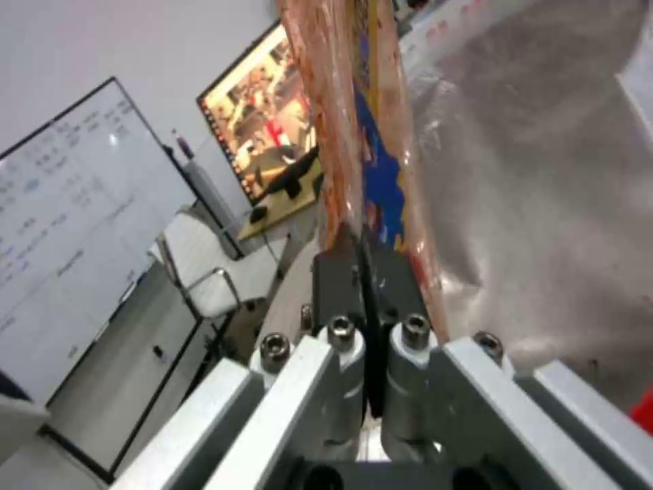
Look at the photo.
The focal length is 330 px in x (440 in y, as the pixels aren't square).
Prompt: how far away is point 211,354 from point 462,94
Measure in m. Format: JSON
Response: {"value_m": 3.0}

Prompt: Say how much deeper point 165,160 sits than point 64,155. Measure in m. Format: JSON
Response: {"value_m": 0.6}

Prompt: Need the farther of point 5,199 and point 110,224 from the camera. Format: JSON
Response: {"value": "point 110,224"}

Prompt: What's the camera's distance to point 462,94 in m? Format: JSON
Response: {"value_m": 0.3}

Prompt: Report the depth value at point 211,354. Measure in m. Format: JSON
Response: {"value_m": 3.0}

